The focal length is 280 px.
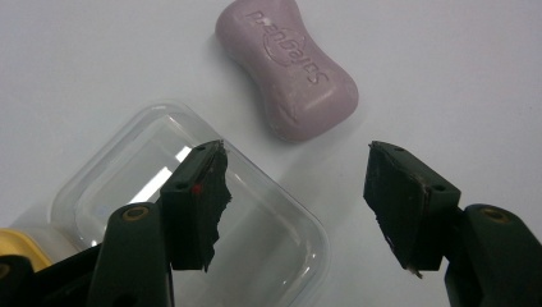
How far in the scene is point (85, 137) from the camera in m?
0.171

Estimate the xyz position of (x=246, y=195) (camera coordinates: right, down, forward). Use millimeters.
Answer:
(-14, 24, 161)

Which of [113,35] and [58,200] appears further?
[113,35]

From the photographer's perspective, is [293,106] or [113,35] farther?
[113,35]

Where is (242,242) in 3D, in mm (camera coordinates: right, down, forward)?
(-15, 50, 156)

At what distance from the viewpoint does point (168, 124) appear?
0.172m

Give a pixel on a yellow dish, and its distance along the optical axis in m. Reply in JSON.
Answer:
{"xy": [19, 246], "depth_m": 0.125}

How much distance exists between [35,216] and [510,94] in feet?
0.975

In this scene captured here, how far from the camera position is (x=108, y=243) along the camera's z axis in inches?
2.32

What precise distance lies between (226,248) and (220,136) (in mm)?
66

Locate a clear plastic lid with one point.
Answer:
(159, 192)

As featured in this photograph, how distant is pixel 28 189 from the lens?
16.4cm

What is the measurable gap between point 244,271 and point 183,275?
34mm

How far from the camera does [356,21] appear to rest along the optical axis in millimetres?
184

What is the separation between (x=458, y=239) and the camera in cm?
6.9

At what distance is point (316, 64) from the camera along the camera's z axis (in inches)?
5.65

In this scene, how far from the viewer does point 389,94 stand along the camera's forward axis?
17.3 cm

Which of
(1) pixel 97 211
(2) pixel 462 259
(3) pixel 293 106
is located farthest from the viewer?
(1) pixel 97 211

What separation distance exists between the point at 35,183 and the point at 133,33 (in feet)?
0.369
